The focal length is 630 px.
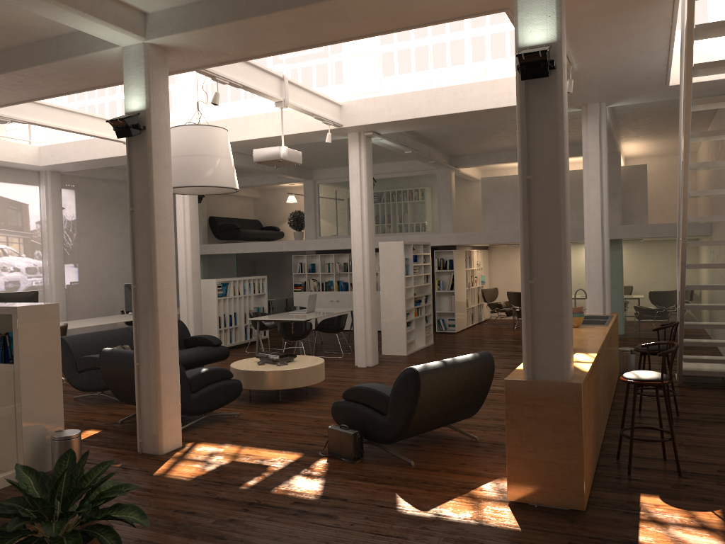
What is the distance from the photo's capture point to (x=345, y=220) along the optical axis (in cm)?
2081

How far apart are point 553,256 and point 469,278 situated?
1471 cm

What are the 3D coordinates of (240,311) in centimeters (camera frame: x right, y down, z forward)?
(-335, 108, 1721)

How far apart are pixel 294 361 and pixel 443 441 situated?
3789 mm

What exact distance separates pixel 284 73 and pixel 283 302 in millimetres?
13267

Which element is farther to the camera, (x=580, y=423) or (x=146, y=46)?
(x=146, y=46)

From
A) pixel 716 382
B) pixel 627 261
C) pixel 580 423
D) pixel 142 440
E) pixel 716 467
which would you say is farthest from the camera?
pixel 627 261

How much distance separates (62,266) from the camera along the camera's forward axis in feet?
57.8

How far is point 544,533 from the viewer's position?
5.20 meters

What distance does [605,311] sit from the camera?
11.4 m

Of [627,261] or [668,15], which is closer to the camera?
[668,15]

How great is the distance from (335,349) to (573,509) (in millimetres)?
10834

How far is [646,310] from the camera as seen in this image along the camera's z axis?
16.5 meters

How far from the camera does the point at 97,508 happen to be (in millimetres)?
5097

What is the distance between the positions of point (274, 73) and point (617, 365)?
7.74 m

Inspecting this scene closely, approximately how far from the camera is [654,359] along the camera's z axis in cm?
1330

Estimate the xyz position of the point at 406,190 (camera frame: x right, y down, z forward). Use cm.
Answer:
(140, -257, 1988)

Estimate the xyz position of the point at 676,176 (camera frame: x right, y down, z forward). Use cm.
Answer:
(1004, -307, 2008)

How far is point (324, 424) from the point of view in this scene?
885 centimetres

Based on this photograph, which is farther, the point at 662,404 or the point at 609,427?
the point at 662,404

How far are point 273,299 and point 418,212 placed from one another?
649cm

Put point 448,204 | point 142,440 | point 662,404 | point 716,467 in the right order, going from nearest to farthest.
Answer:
1. point 716,467
2. point 142,440
3. point 662,404
4. point 448,204

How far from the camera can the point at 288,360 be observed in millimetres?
10797
